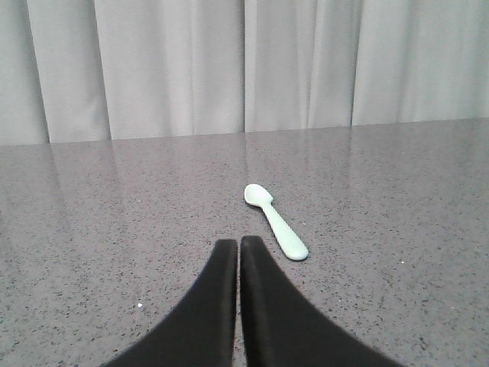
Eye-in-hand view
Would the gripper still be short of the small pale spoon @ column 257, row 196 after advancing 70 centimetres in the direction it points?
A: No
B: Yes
A
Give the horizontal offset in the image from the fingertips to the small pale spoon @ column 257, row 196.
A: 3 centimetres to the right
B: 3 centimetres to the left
A
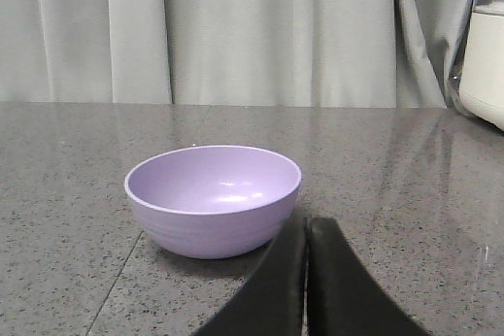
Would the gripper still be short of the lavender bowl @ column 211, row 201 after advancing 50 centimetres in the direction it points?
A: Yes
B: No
B
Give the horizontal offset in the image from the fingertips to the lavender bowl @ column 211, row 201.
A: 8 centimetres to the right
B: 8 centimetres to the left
B
